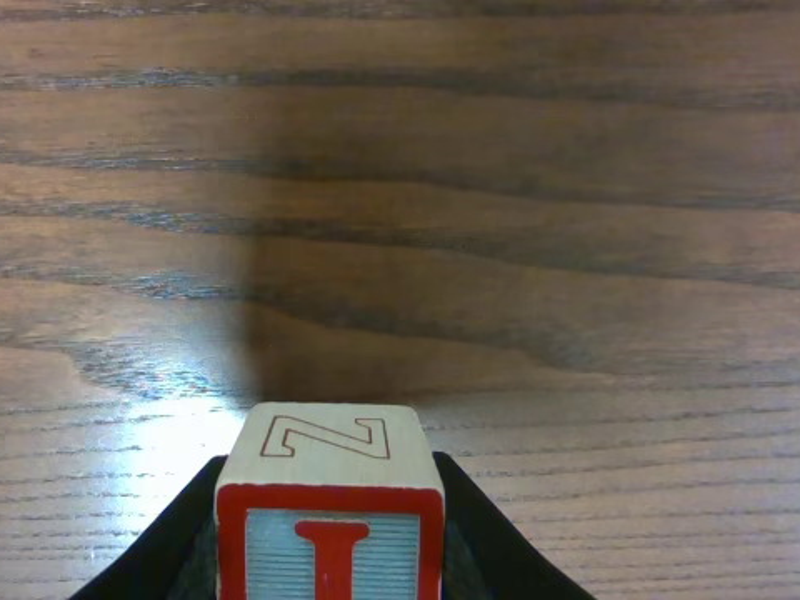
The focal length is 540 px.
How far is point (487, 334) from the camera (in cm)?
10.9
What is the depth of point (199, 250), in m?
0.11
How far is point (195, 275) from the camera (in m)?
0.11
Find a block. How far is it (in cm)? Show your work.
Location: (330, 489)
Opposite edges: (215, 501), (442, 501)
Span in the image = 442 − 215 = 227 px
Physical span ≈ 3.0 cm
Distance = focal length × physical span ÷ span in the image = 540 × 3.0 ÷ 227 = 7.1 cm
